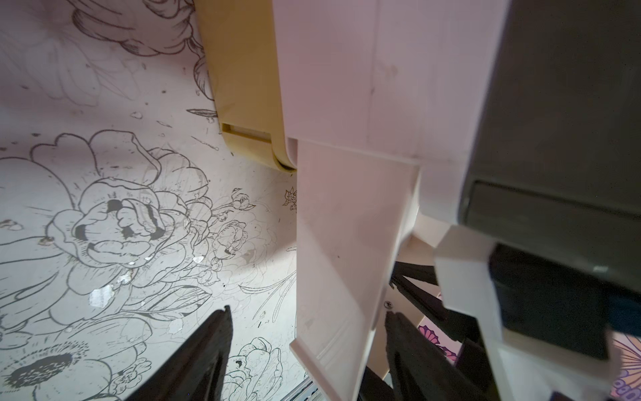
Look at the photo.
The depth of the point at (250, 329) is 22.7 cm.
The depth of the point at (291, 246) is 23.5 cm.
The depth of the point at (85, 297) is 12.8 cm.
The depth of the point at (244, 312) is 21.4 cm.
